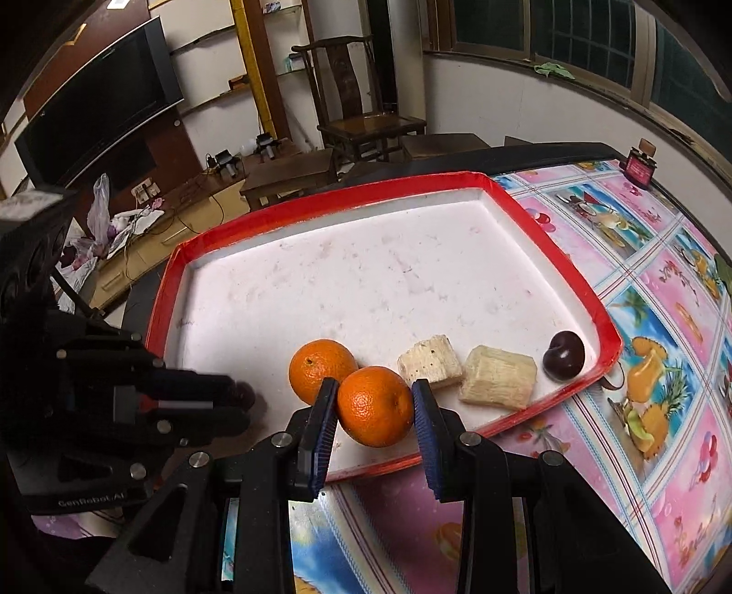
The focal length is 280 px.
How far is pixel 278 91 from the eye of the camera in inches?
50.37

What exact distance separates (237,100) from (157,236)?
990 millimetres

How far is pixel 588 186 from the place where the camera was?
277mm

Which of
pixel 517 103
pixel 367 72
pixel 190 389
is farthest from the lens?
pixel 367 72

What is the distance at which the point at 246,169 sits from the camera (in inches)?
53.18

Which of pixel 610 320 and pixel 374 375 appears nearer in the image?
pixel 374 375

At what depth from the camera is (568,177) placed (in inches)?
11.38

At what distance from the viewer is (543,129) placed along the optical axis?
98.2 cm

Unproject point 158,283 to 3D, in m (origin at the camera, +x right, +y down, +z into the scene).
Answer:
(-0.226, -0.032, 0.231)

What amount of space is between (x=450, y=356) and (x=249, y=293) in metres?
0.154

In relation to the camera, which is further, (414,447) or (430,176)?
(430,176)

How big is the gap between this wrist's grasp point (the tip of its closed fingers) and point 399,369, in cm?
2.1

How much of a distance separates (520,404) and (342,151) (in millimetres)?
1414

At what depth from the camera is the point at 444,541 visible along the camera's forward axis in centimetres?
10.5

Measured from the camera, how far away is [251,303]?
0.195 m

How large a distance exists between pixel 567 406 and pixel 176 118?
212.3cm

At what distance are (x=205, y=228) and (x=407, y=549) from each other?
172.4cm

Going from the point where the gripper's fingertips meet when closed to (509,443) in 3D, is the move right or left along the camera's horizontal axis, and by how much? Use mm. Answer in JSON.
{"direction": "right", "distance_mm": 74}

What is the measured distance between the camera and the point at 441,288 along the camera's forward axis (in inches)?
7.44

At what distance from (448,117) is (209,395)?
203.4 centimetres

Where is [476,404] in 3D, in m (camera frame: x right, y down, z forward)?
(0.056, 0.050, 0.142)

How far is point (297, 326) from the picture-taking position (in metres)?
0.180

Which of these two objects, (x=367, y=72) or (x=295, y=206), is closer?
(x=295, y=206)

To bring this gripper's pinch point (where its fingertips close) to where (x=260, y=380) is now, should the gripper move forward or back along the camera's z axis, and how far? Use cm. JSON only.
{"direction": "forward", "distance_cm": 3.1}

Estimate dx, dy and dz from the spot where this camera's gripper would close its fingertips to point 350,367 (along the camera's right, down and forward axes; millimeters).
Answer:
(-13, -11, 7)

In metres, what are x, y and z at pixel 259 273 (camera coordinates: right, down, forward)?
(-0.092, -0.033, 0.213)

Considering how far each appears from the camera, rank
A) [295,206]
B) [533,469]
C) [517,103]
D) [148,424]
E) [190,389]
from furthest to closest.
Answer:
[517,103]
[295,206]
[190,389]
[148,424]
[533,469]
